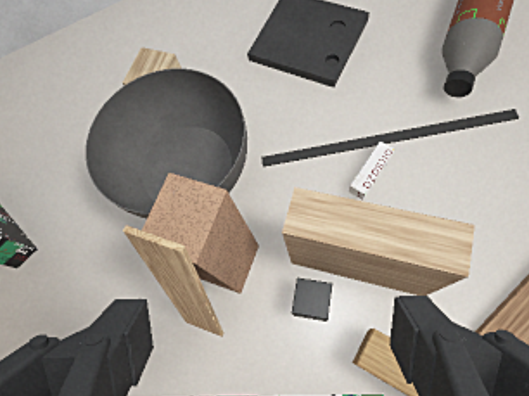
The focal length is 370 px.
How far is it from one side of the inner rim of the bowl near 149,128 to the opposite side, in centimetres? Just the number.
16.8
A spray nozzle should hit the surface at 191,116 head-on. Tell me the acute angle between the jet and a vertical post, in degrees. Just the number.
51
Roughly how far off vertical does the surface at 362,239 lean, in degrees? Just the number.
90
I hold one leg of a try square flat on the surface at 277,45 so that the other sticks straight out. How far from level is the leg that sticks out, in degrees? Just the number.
90
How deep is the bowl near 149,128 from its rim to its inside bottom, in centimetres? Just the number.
7.2
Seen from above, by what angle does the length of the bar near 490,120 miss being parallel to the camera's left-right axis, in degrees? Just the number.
8
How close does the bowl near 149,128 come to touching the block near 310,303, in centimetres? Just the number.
11.1
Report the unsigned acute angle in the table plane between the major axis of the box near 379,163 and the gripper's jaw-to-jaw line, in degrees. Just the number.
54
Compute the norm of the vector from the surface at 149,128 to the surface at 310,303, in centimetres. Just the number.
28.7
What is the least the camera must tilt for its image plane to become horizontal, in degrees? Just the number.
23
